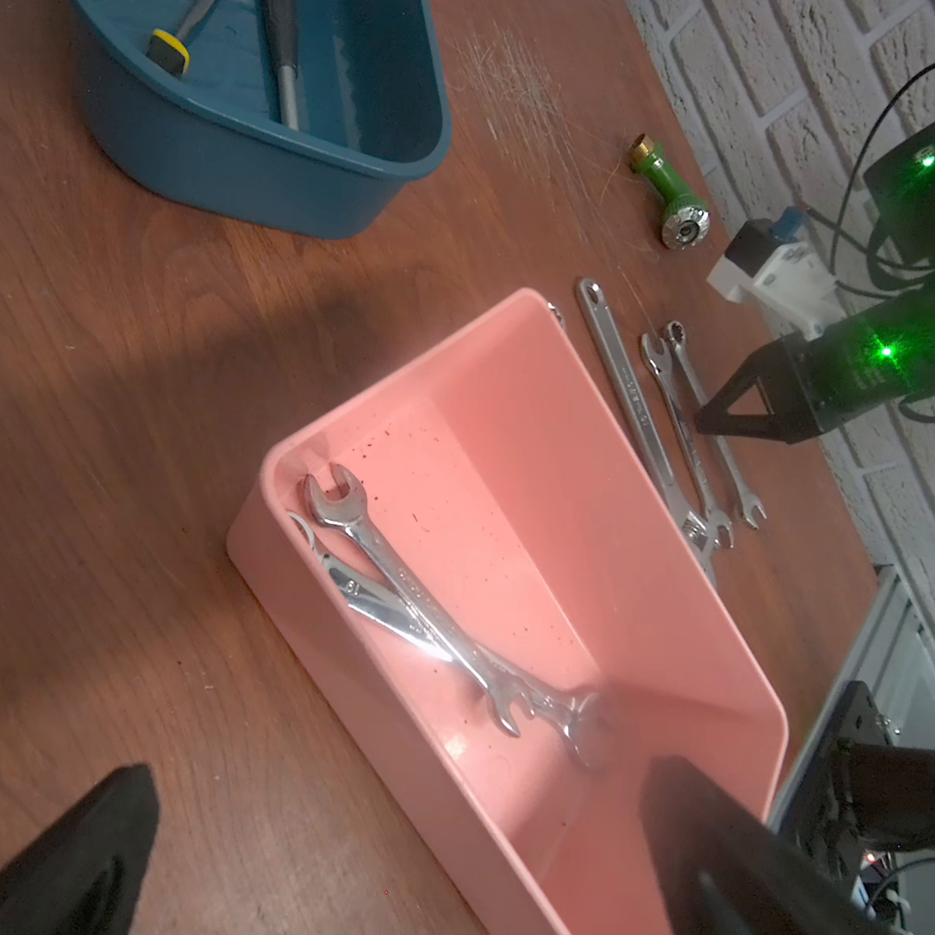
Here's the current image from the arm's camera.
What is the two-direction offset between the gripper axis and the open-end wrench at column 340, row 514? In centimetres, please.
Left by 3.0 centimetres, down by 3.4 centimetres.
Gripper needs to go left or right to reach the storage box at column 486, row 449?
Right.
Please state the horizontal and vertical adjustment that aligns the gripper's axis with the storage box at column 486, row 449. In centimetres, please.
Right by 4.2 centimetres, down by 3.0 centimetres.
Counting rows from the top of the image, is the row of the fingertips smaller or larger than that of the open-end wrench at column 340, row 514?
Larger.
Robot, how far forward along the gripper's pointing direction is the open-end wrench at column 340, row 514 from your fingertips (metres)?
0.138 metres.
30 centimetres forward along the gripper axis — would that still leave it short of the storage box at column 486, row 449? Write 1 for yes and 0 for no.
0
